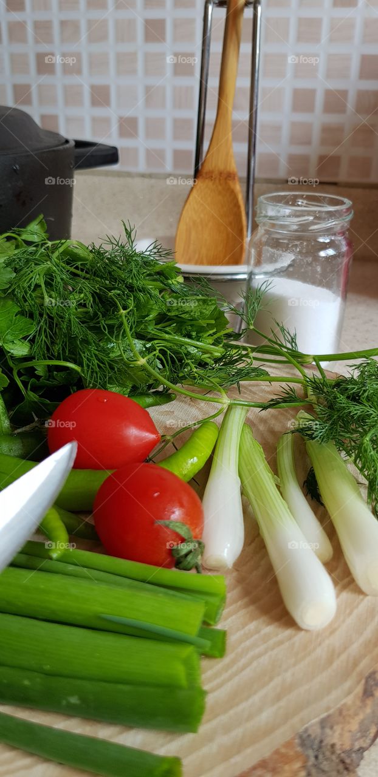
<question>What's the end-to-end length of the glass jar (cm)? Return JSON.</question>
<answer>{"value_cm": 11.0}</answer>
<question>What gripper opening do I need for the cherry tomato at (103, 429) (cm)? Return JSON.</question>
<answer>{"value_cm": 4.1}</answer>
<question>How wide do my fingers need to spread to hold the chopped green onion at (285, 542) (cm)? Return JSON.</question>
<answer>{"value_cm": 1.8}</answer>
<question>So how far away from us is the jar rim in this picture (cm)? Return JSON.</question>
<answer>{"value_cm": 67.6}</answer>
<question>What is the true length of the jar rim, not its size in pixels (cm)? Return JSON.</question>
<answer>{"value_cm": 6.5}</answer>
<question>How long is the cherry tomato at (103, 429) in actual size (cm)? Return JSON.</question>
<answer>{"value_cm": 5.8}</answer>
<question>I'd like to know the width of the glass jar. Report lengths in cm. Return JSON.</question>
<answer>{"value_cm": 6.7}</answer>
